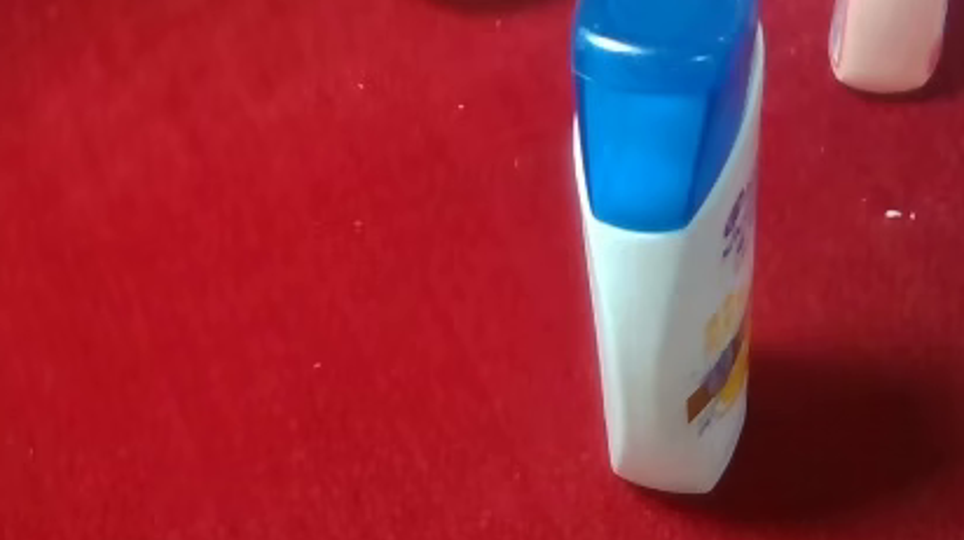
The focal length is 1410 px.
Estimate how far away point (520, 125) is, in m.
0.436
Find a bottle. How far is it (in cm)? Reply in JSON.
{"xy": [665, 52], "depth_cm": 24.6}
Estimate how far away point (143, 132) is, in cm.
47.0
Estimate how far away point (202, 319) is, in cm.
42.3
